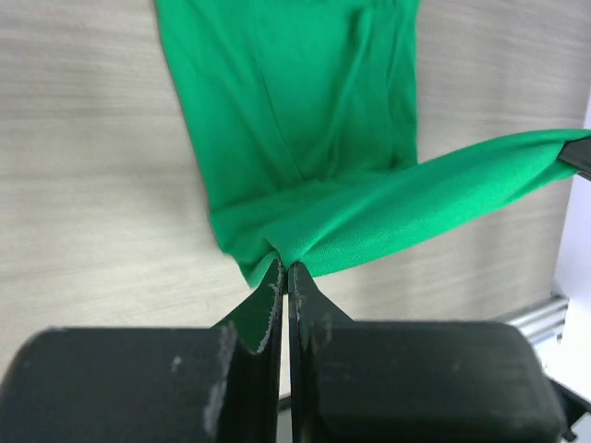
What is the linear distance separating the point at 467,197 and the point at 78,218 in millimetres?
245

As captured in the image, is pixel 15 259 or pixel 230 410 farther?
pixel 15 259

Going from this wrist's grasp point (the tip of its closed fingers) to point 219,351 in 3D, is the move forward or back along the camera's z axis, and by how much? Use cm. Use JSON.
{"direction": "back", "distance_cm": 11.7}

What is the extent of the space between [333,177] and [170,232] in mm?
146

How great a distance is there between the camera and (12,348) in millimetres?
240

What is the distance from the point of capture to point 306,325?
0.08 m

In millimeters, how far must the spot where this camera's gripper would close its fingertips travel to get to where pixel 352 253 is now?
34

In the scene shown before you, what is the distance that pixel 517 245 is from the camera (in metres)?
0.52

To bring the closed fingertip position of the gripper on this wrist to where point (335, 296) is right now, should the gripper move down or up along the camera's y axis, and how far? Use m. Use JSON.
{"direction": "down", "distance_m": 0.056}

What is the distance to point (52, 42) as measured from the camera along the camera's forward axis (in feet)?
0.71

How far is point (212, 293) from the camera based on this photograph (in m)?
0.30

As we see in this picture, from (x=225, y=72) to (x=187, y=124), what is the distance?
0.05 m

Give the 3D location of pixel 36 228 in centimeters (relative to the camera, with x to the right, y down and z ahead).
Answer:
(-16.9, 0.3, 23.3)

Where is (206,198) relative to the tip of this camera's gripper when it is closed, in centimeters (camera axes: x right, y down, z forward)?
(-6.7, -3.8, 13.4)

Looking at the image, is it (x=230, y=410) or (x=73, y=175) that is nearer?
(x=230, y=410)

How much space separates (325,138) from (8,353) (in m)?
0.28

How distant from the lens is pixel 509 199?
0.22 m

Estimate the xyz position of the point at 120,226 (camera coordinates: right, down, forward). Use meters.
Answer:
(-0.125, 0.002, 0.257)

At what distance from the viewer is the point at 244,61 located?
27.3cm

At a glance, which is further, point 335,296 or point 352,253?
point 335,296

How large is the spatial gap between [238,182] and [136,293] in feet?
0.38

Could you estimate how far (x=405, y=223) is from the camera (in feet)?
0.58

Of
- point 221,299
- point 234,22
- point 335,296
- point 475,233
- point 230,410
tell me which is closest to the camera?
point 230,410

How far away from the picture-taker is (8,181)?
0.22m

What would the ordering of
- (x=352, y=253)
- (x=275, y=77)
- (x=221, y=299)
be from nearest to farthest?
(x=352, y=253)
(x=275, y=77)
(x=221, y=299)

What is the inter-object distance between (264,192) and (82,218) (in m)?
0.13

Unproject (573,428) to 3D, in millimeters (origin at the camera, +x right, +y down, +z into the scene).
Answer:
(290, 214, 376)
